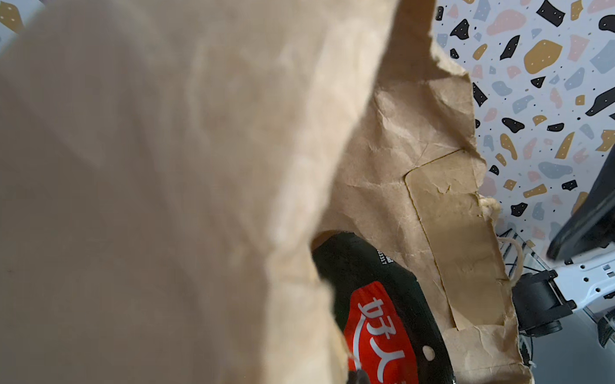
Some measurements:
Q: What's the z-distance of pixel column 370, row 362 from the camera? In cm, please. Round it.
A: The scene depth at pixel column 370, row 362 is 15 centimetres.
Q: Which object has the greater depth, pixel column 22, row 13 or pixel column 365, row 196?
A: Of pixel column 22, row 13 and pixel column 365, row 196, the camera is farther from pixel column 22, row 13.
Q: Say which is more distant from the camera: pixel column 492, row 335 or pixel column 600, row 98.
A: Depth comparison of pixel column 492, row 335 and pixel column 600, row 98: the farther is pixel column 600, row 98.
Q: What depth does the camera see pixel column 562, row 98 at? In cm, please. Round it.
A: Seen from the camera, pixel column 562, row 98 lies at a depth of 58 centimetres.
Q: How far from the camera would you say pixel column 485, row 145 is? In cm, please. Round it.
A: In camera coordinates, pixel column 485, row 145 has a depth of 70 centimetres.
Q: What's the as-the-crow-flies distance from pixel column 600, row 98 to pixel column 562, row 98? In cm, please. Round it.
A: In the real scene, pixel column 600, row 98 and pixel column 562, row 98 are separated by 6 centimetres, point to point.
